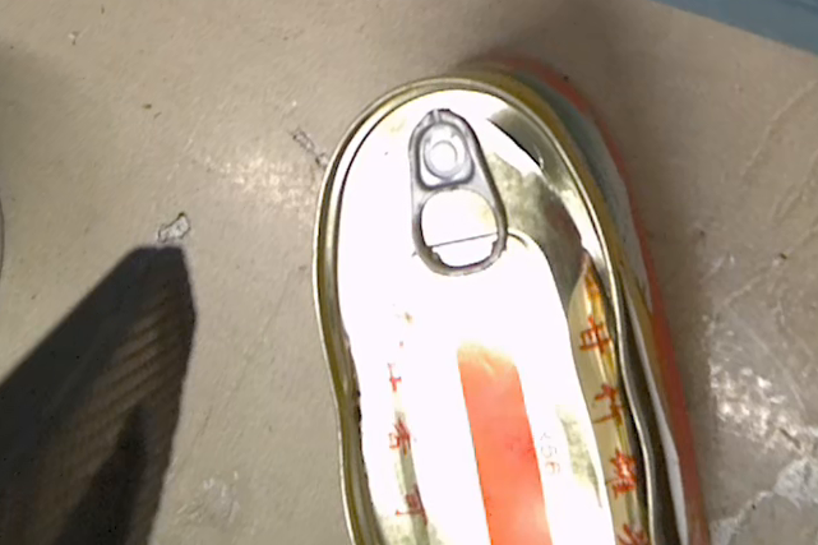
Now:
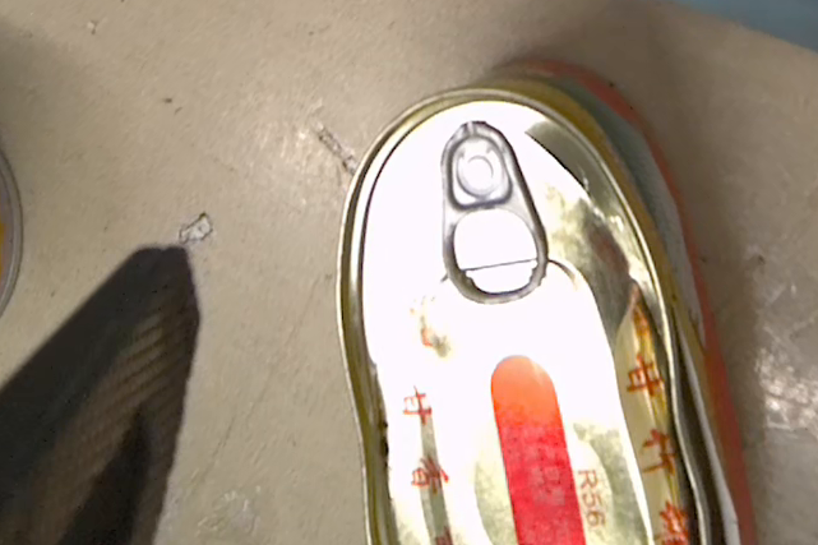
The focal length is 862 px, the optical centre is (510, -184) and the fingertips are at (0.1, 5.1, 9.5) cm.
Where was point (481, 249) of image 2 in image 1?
[446, 226]
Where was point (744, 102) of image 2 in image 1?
[686, 91]
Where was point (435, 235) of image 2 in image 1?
[404, 215]
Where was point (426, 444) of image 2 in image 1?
[397, 410]
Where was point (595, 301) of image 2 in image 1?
[550, 269]
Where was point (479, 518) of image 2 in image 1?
[446, 478]
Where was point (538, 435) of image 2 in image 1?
[500, 394]
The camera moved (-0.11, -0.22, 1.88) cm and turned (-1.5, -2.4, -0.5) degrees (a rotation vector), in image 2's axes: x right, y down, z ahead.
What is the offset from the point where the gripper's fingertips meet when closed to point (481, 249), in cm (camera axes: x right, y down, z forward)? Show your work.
Same point in image 1: (446, 226)
Lens distortion: small
Without the rotation = (446, 226) rotated by (1.5, 2.4, 0.5) degrees = (479, 197)
Parallax in y = 197 - 249 = -52 px
Pixels from centre = 197 - (-184) = 381 px
Depth = (focal length * move down - pixels from centre * move ahead) / parallax = (862 * (-0.22) - 381 * 1.88) / (-52) = (-189.64 - 716.28) / (-52) = -905.92 / (-52) = 17.4 cm
Right of the camera ≈ -0.6 cm
Down from the camera ≈ 8.2 cm
From the fingertips = (right, down, depth) - fingertips = (-0.6, 8.2, 17.4) - (0.1, 5.1, 9.5) = (-0.7, 3.1, 7.9) cm
Is that point where the fingertips would close? no
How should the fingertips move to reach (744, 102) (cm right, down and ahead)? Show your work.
Same point in image 1: (686, 91)
Lens distortion: small
Without the rotation = (686, 91) rotated by (1.5, 2.4, 0.5) degrees = (720, 70)
Parallax in y = 70 - 102 = -32 px
Pixels from centre = 70 - (-184) = 254 px
Depth = (focal length * move down - pixels from centre * move ahead) / parallax = (862 * (-0.22) - 254 * 1.88) / (-32) = (-189.64 - 477.52) / (-32) = -667.16 / (-32) = 20.8 cm
Right of the camera ≈ 5.7 cm
Down from the camera ≈ 6.5 cm
From the fingertips = (right, down, depth) - fingertips = (5.7, 6.5, 20.8) - (0.1, 5.1, 9.5) = (5.6, 1.4, 11.3) cm
Is that point where the fingertips would close? no
